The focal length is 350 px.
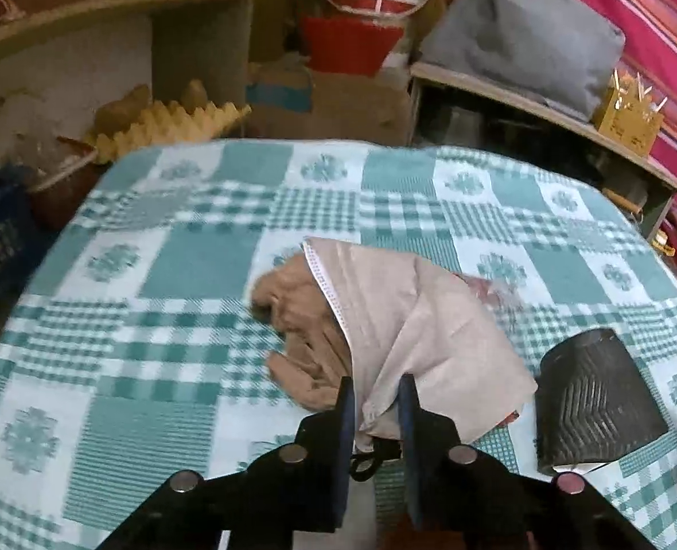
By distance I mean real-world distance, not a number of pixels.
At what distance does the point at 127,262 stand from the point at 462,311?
24.1 centimetres

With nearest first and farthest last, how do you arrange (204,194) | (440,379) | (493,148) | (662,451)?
(440,379)
(662,451)
(204,194)
(493,148)

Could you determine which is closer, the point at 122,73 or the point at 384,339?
the point at 384,339

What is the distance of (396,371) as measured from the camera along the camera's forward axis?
0.119 meters

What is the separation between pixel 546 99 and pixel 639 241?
1.695 feet

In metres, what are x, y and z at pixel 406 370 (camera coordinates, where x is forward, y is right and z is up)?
(0.120, 0.024, -0.034)

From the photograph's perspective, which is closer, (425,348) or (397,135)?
(425,348)

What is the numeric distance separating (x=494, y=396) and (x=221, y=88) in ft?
2.550

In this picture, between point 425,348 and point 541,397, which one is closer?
point 425,348

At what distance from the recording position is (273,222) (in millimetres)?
292

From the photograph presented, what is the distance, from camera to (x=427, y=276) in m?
0.143

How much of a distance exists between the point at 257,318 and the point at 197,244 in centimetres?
9.2

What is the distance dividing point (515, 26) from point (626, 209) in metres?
0.510

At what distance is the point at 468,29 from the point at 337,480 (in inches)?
39.92

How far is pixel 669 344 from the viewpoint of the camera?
0.729 ft

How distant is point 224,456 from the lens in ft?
0.489

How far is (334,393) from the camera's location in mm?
148

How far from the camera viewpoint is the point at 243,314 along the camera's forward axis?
8.55 inches

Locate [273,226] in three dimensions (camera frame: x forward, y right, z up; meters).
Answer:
(0.289, -0.054, 0.041)

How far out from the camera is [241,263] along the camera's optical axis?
25.2 centimetres

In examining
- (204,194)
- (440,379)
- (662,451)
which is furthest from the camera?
(204,194)

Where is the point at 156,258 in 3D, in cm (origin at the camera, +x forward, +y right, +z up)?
(24.8, -14.1, 1.5)

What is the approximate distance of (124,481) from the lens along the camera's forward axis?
129 mm
